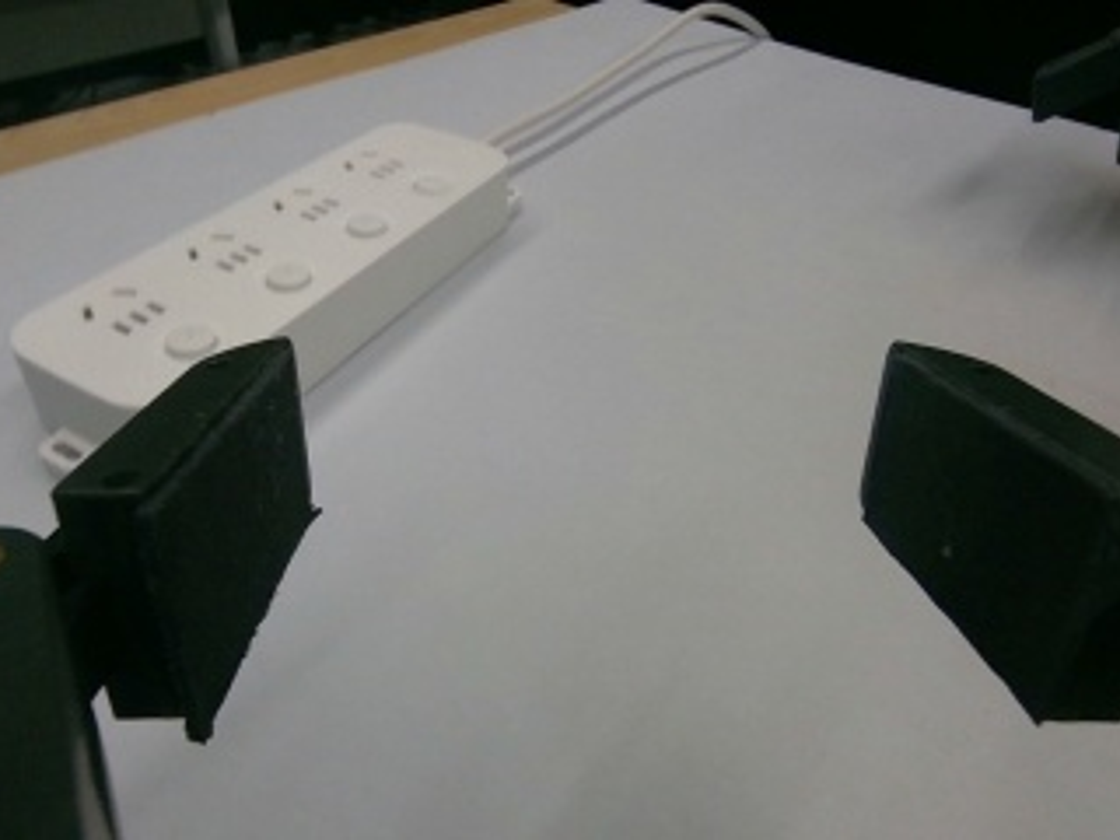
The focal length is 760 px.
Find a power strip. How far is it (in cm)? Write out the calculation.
Pixel: (316, 257)
Edge pixels: (43, 415), (505, 172)
Apparent span = √((505 − 43)² + (415 − 172)²) = 522 px
True span ≈ 19.7 cm
Depth = focal length × true span / apparent span = 760 × 19.7 / 522 = 28.7 cm
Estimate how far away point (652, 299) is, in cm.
32.0
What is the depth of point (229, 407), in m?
0.086
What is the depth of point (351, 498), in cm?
23.0
